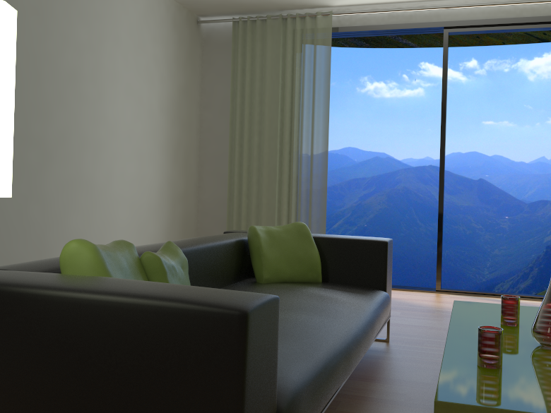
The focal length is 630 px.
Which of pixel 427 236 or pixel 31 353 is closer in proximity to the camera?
pixel 31 353

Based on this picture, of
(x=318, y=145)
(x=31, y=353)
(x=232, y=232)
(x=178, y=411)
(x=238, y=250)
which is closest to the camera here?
(x=178, y=411)

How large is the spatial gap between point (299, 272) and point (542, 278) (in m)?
8.98

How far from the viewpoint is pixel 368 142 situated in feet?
39.1

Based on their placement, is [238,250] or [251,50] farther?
[251,50]

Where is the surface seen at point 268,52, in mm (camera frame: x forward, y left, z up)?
(6048, 65, 1495)

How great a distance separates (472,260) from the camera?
11574 mm

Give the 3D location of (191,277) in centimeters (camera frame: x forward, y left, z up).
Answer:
(285, 38, -32)

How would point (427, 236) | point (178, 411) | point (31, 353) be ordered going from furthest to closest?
point (427, 236) > point (31, 353) > point (178, 411)

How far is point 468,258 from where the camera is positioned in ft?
38.0

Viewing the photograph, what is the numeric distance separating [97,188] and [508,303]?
317cm

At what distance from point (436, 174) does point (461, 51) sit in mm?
2321

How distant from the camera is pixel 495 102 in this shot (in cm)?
1141

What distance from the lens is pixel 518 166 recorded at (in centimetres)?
1129

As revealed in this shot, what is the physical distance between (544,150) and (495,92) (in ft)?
4.46

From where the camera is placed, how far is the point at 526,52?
36.8ft

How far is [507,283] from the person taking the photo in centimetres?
1138

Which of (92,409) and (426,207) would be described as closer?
(92,409)

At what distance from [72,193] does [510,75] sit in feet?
30.2

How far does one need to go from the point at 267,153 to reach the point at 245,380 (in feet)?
15.8

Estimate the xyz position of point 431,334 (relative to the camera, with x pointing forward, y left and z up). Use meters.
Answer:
(4.02, -1.00, -0.81)

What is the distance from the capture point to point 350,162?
11.9 meters

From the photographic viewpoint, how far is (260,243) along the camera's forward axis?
11.3 feet
